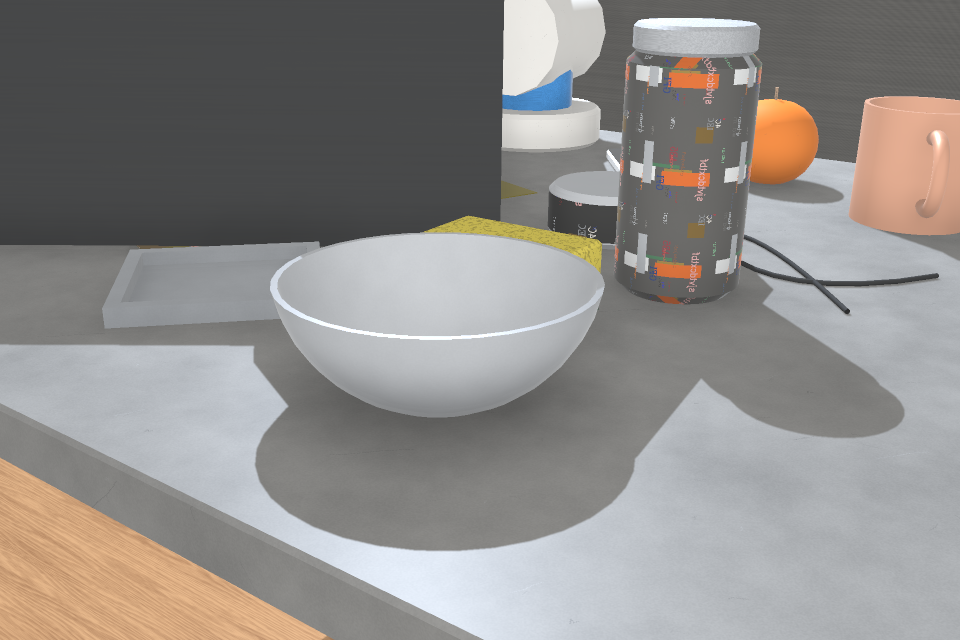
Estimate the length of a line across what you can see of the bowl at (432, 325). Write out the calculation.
Actual span ≈ 12.3 cm
Opposite edges: (283, 325), (590, 325)
Apparent span = 590 − 283 = 307 px
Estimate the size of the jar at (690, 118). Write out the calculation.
Actual span ≈ 15.0 cm
Opposite edges: (679, 303), (696, 18)
Apparent span = √((696 − 679)² + (303 − 18)²) = 286 px
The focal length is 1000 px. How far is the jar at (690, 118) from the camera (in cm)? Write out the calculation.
Depth = focal length × actual span / apparent span = 1000 × 15.0 / 286 = 52.4 cm
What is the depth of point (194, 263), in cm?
61.0
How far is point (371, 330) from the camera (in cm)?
48.1
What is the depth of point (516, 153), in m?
0.94
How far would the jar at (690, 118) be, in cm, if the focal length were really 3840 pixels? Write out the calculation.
Depth = focal length × actual span / apparent span = 3840 × 15.0 / 286 = 201.4 cm
